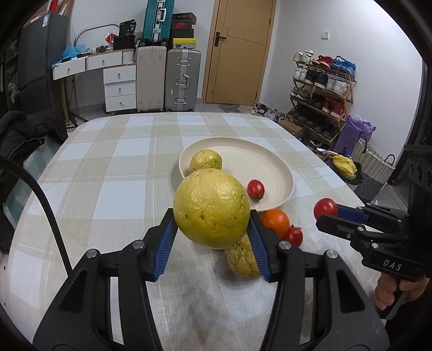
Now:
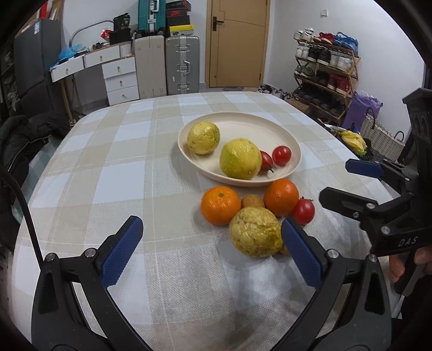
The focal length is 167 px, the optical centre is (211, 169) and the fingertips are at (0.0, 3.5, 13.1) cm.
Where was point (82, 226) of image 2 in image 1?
[83, 240]
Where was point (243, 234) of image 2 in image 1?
[239, 258]
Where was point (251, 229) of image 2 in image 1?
[247, 255]
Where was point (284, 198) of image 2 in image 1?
[276, 227]
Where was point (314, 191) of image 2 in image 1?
[303, 218]
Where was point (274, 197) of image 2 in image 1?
[267, 225]
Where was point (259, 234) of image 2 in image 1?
[254, 259]
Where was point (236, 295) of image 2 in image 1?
[230, 311]
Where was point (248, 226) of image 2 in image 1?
[245, 252]
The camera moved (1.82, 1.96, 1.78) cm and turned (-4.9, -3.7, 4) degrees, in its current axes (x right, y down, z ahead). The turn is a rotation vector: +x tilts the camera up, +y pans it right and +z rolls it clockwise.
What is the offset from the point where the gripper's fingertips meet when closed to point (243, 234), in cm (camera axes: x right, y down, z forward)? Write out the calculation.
Same point in image 1: (239, 258)
Lens distortion: too large to triangulate
Depth by eye ~ 15.5 cm
Right of the camera ~ 3.1 cm
Down from the camera ~ 6.5 cm
From the fingertips = (right, down, depth) - fingertips = (3.1, 6.5, 15.5) - (0.0, 3.5, 13.1) = (3.1, 3.0, 2.4) cm
Between the fingers? no
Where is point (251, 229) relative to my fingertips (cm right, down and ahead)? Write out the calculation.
Same point in image 1: (247, 255)
Lens distortion: too large to triangulate
Depth by eye ~ 15.2 cm
Right of the camera ~ 3.9 cm
Down from the camera ~ 5.9 cm
From the fingertips = (right, down, depth) - fingertips = (3.9, 5.9, 15.2) - (0.0, 3.5, 13.1) = (3.9, 2.4, 2.1) cm
Between the fingers? no
